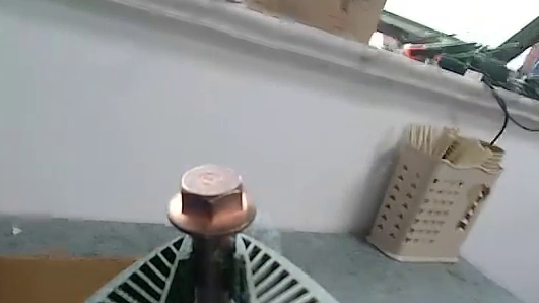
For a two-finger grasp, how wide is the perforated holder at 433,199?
around 5.5 inches

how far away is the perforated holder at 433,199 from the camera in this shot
around 25.0 inches

